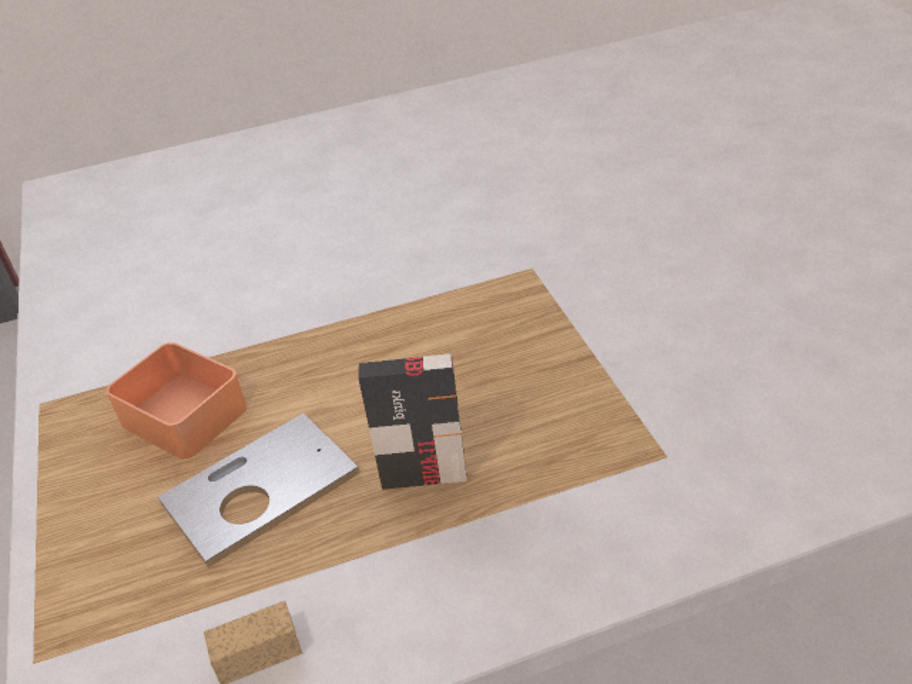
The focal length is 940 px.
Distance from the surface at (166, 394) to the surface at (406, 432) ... 12.8 inches
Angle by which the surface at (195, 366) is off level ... 90 degrees
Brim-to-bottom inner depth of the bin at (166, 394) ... 1.8 inches
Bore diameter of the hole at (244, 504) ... 1.9 inches
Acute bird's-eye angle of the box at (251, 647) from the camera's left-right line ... 22 degrees
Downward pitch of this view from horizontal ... 40 degrees
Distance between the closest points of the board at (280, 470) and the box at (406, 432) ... 0.9 inches
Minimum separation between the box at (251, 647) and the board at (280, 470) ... 3.5 inches
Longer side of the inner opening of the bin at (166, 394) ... 4.1 inches
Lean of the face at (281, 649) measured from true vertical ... 0 degrees
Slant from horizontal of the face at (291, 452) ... 0 degrees
